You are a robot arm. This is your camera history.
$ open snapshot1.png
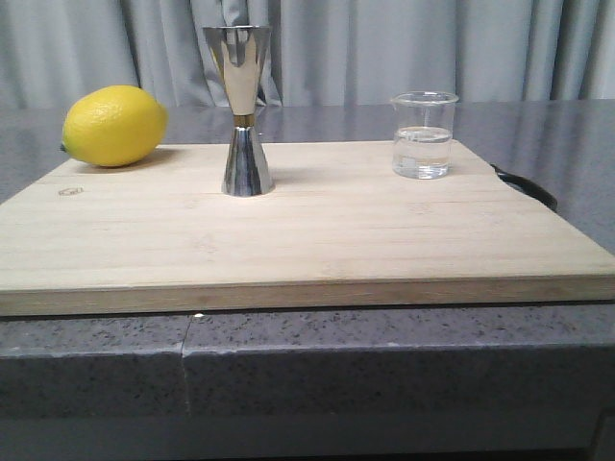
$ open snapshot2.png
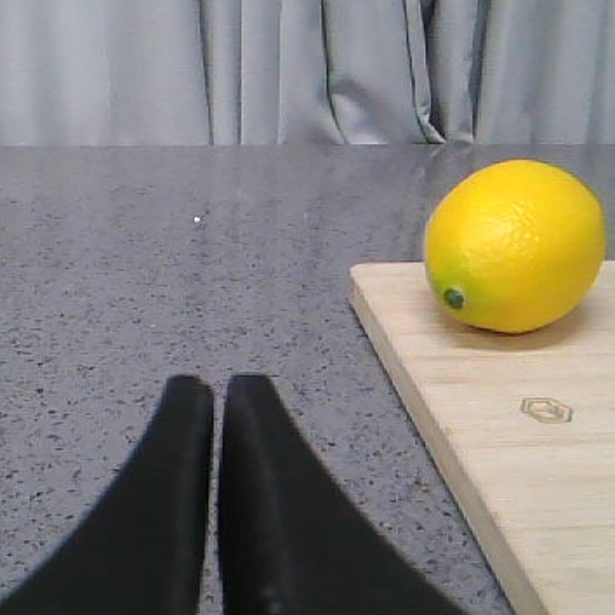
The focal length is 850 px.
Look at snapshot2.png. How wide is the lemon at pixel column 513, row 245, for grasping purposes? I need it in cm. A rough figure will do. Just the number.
7
